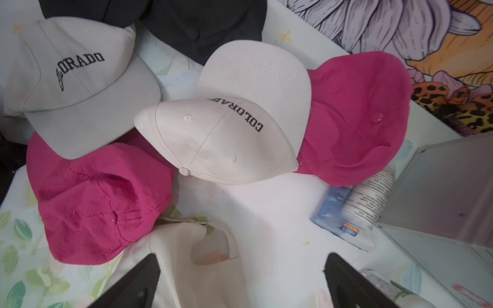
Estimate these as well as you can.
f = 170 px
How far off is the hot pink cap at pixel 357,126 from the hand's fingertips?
about 23 centimeters

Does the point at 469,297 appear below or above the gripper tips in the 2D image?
below

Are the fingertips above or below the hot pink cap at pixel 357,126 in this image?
below

